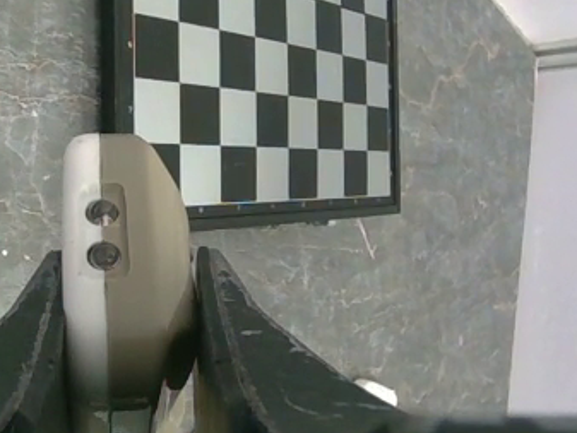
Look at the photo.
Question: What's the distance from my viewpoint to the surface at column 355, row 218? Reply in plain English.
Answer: Along the camera's viewing axis, the surface at column 355, row 218 is 623 millimeters out.

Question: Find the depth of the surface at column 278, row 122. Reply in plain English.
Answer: In camera coordinates, the surface at column 278, row 122 has a depth of 497 millimeters.

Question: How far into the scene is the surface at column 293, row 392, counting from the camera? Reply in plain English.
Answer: The picture puts the surface at column 293, row 392 at a depth of 83 millimeters.

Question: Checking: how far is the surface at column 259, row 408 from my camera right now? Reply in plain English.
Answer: The distance from the camera to the surface at column 259, row 408 is 76 millimeters.

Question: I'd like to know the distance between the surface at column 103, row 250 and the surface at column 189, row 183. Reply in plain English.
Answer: As the crow flies, the surface at column 103, row 250 to the surface at column 189, row 183 is 316 millimeters.

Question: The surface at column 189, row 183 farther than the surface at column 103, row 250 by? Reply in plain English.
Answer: The camera's distance to the surface at column 189, row 183 is greater than its distance to the surface at column 103, row 250 by 313 millimeters.

